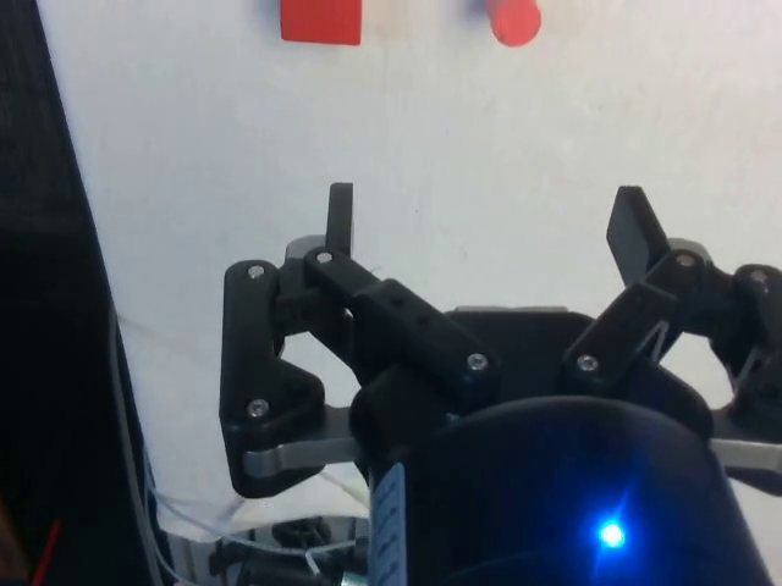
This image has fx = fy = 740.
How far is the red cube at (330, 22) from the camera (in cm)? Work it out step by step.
Physical size: about 4.8 cm
Endpoints: (281, 22), (361, 22)
Size in the image = 361 - 281 = 80 px
Depth = focal length * physical size / size in the image = 740 * 4.8 / 80 = 44.4 cm
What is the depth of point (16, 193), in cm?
127.7
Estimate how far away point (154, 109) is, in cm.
53.9
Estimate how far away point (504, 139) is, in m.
0.556
